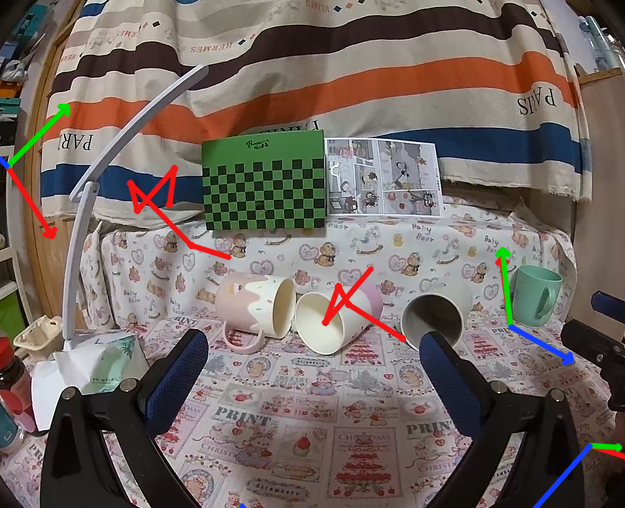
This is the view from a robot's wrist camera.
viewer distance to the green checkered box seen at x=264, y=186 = 0.323 meters
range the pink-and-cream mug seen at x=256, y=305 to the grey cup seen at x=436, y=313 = 0.263 meters
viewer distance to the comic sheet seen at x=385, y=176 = 0.437 meters
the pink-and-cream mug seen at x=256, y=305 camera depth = 0.296 meters
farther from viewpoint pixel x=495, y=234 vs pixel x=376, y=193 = pixel x=376, y=193
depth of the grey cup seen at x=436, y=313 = 0.344 meters
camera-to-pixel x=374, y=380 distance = 0.240 meters
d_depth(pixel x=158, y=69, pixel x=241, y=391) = 0.061 meters
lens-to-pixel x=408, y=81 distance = 0.384 meters
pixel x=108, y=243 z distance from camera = 0.382 meters
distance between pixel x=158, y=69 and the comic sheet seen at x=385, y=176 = 0.463 meters
